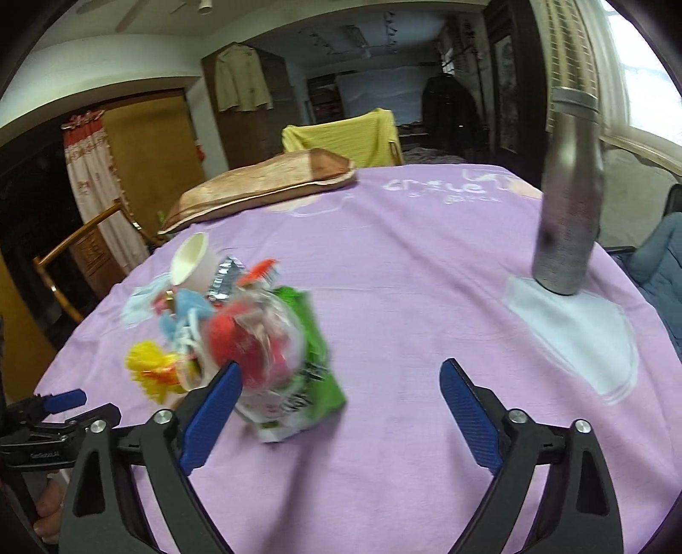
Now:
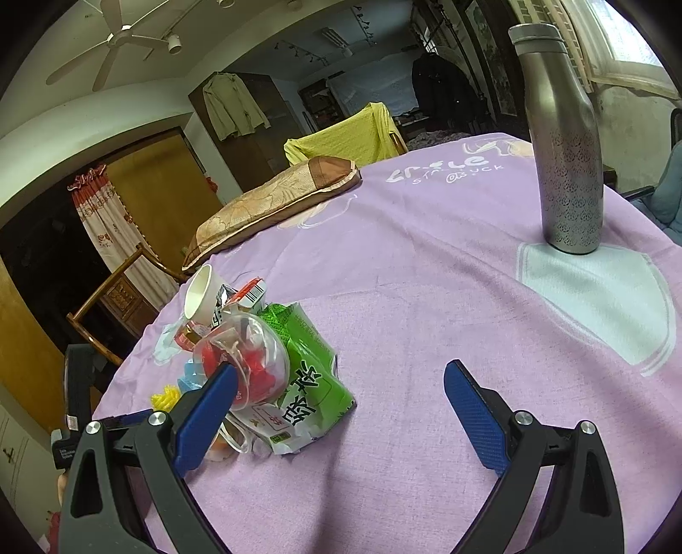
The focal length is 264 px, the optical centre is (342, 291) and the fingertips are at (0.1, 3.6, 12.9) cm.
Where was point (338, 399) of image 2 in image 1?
[332, 392]
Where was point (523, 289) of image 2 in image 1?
[511, 315]
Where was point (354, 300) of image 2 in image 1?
[348, 297]
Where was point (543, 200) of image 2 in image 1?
[538, 241]
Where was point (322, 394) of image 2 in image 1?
[321, 387]
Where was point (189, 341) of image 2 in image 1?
[168, 308]
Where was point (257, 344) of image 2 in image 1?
[281, 330]
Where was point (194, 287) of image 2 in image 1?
[183, 253]
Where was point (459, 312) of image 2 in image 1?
[451, 325]
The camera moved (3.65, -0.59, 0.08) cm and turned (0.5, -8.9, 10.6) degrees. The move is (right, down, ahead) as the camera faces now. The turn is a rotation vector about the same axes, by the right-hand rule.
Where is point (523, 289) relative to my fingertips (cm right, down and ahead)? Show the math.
Match in image 1: (511, 315)
Lens distortion: large, but it has little effect on this depth
Corrected for the turn = (511, 315) rotated by (-0.5, 8.9, -10.6) degrees = (578, 281)
Parallax in x = 578 - 523 = 55 px
Pixels from centre = 578 - 342 = 236 px
Depth = (focal length * move right - pixels from centre * move ahead) / parallax = (264 * 3.65 - 236 * 0.08) / 55 = (963.6 - 18.88) / 55 = 944.72 / 55 = 17.2 cm
Right of the camera: about 14.2 cm
Down from the camera: about -0.1 cm
Offset = (right, down, depth) - fingertips = (14.2, -0.1, 17.2) - (0.1, 3.6, 12.9) = (14.1, -3.7, 4.3) cm
If I closed now, would that point be between the fingertips? no
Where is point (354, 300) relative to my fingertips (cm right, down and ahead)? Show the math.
Match in image 1: (348, 297)
Lens distortion: small
Corrected for the turn = (348, 297) rotated by (-0.5, 8.9, -10.6) degrees = (391, 294)
Parallax in x = 391 - 354 = 37 px
Pixels from centre = 391 - 342 = 49 px
Depth = (focal length * move right - pixels from centre * move ahead) / parallax = (264 * 3.65 - 49 * 0.08) / 37 = (963.6 - 3.92) / 37 = 959.68 / 37 = 25.9 cm
Right of the camera = (x - centre x) * depth / focal length = (354 - 342) * 25.9 / 264 = 1.2 cm
Down from the camera = (y - centre y) * depth / focal length = (300 - 291) * 25.9 / 264 = 0.9 cm
Offset = (right, down, depth) - fingertips = (1.2, 0.9, 25.9) - (0.1, 3.6, 12.9) = (1.1, -2.7, 13.0) cm
If I closed now, would that point be between the fingertips? no
